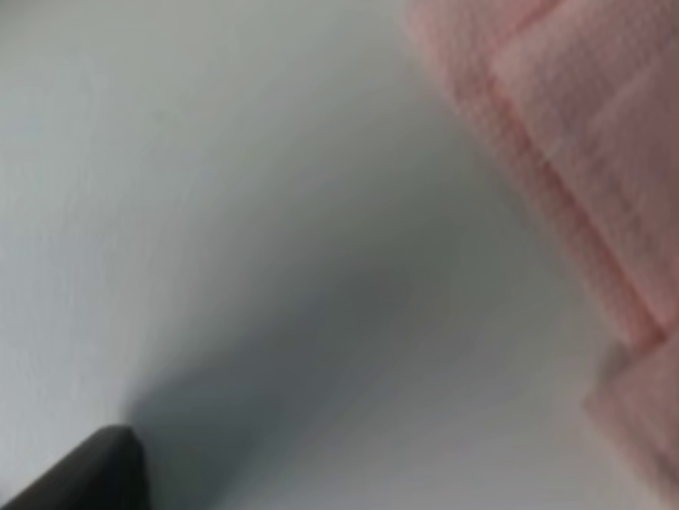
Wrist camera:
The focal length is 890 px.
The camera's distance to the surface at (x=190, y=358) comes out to 118 millimetres.
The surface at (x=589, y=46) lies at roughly 108 millimetres from the camera.
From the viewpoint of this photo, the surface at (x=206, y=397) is 119 millimetres away.
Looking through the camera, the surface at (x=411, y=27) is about 110 millimetres away.
